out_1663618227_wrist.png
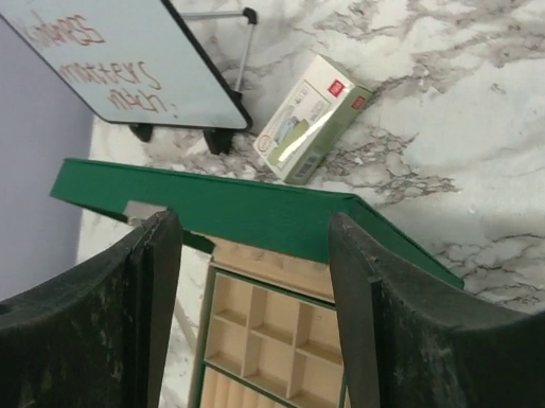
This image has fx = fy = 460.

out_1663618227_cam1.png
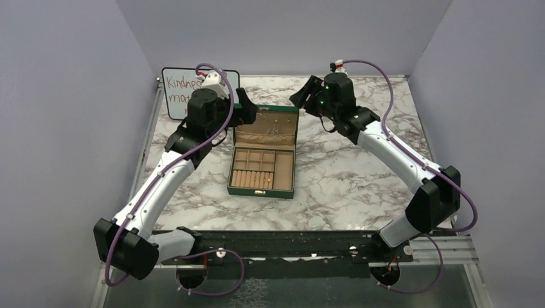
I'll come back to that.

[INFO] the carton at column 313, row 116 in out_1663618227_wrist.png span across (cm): 6.1
